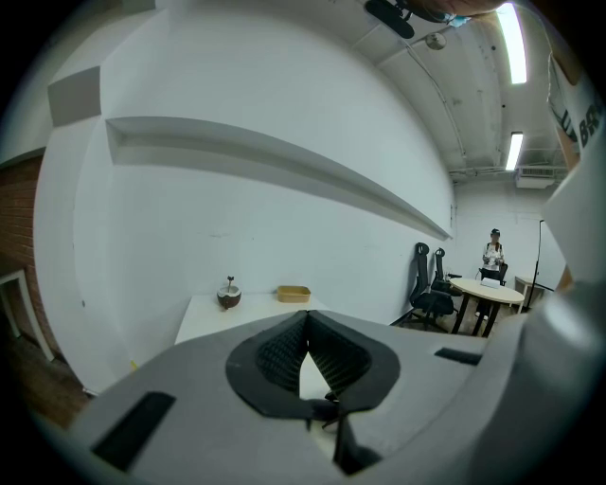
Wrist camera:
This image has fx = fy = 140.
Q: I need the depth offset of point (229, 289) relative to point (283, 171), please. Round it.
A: Around -16 centimeters, I think.
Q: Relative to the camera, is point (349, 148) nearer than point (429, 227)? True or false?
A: True.
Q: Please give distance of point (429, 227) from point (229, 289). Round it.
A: It's about 282 centimeters.
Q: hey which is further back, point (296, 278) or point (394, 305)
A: I think point (394, 305).
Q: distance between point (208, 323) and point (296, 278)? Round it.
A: It's about 51 centimeters.
